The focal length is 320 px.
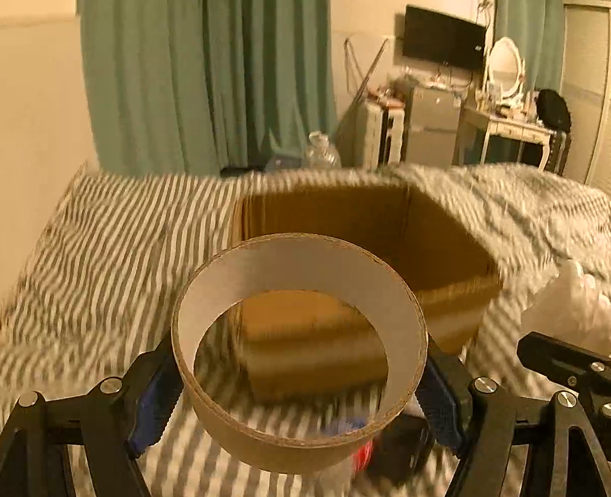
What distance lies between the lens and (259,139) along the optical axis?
236.5 centimetres

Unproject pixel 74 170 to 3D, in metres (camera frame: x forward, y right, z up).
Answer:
(0.666, -0.628, 0.209)

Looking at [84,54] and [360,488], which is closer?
[360,488]

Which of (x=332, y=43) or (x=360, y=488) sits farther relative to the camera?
(x=332, y=43)

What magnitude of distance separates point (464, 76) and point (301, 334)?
2702mm

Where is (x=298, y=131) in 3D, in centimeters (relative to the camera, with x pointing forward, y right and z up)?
(227.6, -5.4, 88.6)

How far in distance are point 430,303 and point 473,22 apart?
270.3 cm

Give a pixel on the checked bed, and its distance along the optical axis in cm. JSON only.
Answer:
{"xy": [115, 247], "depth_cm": 51.5}

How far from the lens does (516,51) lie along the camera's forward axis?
1.836 meters

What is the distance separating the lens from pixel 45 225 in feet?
1.782

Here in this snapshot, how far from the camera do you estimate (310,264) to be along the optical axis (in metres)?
0.122

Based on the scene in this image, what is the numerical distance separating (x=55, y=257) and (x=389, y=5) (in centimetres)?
254.4

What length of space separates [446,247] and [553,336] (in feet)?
0.950

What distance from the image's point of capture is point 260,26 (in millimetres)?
1885

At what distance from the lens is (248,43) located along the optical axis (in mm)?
1969

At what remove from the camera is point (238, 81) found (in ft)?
6.983

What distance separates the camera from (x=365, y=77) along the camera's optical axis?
6.992 ft

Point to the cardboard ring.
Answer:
(299, 349)

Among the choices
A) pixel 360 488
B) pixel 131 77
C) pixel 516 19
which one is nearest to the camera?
pixel 360 488
